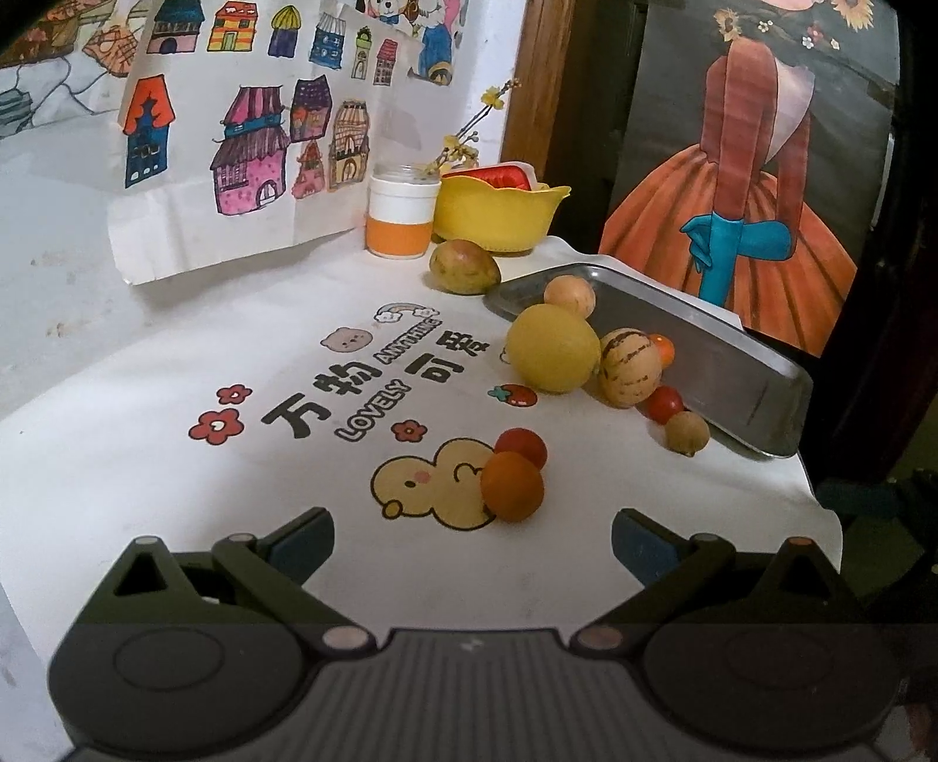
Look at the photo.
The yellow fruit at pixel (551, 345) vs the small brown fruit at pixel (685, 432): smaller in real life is the small brown fruit.
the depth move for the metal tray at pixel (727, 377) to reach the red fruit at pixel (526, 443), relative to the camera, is closer
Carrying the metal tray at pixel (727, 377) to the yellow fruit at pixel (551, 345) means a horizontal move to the left in the frame.
